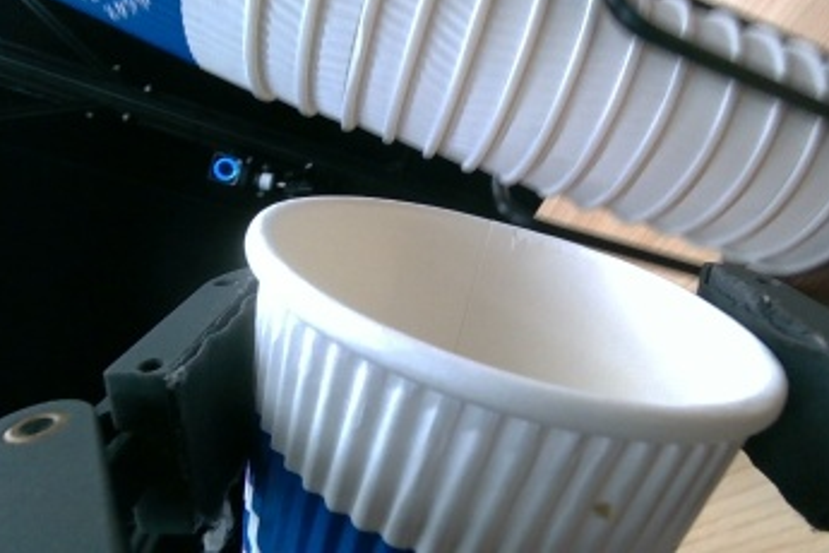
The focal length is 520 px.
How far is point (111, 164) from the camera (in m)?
1.330
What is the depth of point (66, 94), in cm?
130.8
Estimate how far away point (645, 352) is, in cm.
9.2
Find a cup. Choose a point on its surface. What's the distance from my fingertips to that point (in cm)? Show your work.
Where the fingertips would meet: at (484, 294), depth ~ 11.2 cm
Cup: at (476, 383), depth ~ 4.8 cm
Ahead = object depth - fingertip depth = 4.8 - 11.2 = -6.4 cm
Right of the fingertips ~ -0.6 cm
Down from the fingertips ~ 0.5 cm
Total distance = sqrt(ahead**2 + right**2 + down**2) = sqrt((-6.4)**2 + (-0.6)**2 + 0.5**2) = 6.4 cm
